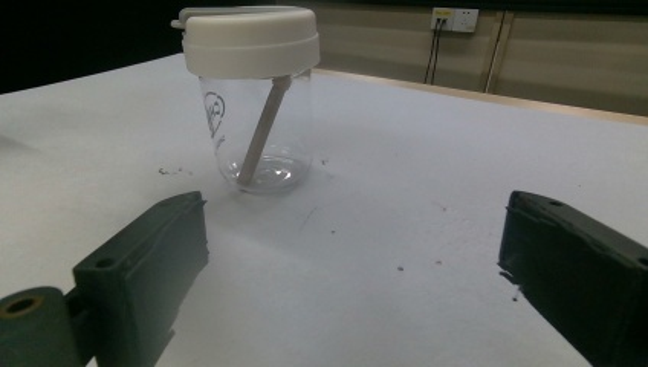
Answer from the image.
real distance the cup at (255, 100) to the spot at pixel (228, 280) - 99 mm.
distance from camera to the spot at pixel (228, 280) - 171 mm.
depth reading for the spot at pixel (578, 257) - 69 mm.
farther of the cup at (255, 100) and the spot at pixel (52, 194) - The spot at pixel (52, 194).
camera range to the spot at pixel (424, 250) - 188 mm.
